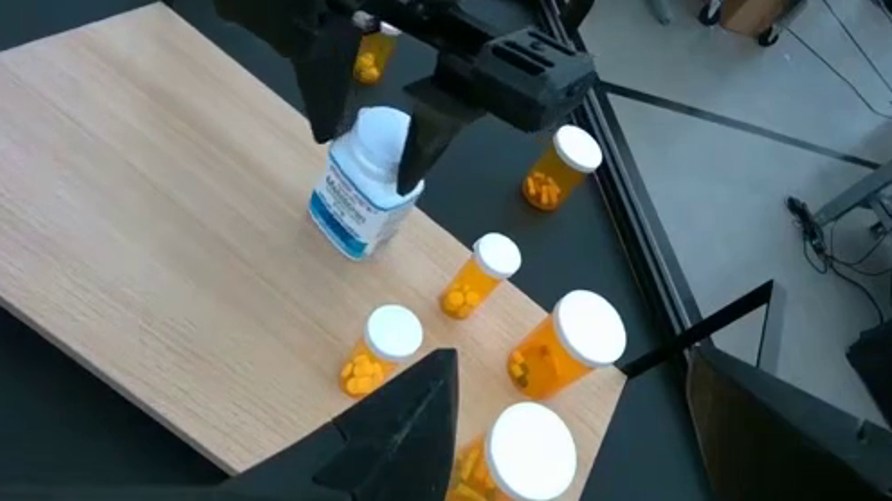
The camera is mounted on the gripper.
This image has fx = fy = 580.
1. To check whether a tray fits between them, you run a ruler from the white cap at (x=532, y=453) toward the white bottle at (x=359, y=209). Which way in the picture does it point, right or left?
left
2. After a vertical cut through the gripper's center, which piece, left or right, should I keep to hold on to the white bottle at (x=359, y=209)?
left
